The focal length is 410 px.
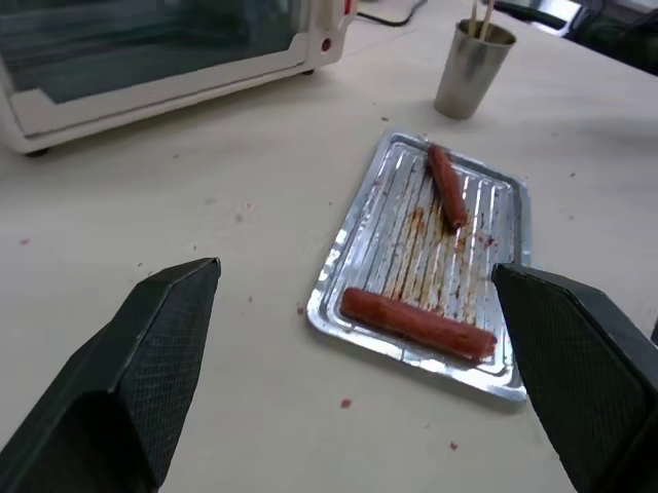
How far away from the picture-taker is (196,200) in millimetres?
301

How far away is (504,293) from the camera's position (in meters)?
0.093

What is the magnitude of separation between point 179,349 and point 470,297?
0.233 meters

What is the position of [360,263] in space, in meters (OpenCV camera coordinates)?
(0.022, 0.009, 0.278)

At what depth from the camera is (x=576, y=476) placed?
6.8 centimetres

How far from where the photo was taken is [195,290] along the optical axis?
85 mm

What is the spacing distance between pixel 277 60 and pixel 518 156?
0.835ft

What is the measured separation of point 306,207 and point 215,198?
6.9 cm

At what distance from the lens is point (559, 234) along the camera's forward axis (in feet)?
1.091

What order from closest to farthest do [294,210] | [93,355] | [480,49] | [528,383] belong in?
[93,355] → [528,383] → [294,210] → [480,49]

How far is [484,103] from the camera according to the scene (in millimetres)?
473

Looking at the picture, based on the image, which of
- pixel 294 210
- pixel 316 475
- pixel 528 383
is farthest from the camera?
pixel 294 210

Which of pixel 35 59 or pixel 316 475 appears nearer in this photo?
pixel 316 475

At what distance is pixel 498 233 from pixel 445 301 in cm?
9.0

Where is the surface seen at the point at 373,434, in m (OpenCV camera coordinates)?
(0.023, 0.095, 0.207)

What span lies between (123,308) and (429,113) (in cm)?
42.8

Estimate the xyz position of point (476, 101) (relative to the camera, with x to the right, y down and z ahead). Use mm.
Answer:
(155, -156, 419)

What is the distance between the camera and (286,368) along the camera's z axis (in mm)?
225

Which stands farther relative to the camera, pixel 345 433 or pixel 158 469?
pixel 345 433

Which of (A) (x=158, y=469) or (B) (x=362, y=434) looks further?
(B) (x=362, y=434)

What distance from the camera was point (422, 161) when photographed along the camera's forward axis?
0.366m

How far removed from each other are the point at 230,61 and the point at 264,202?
0.131m

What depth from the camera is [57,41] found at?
254 mm
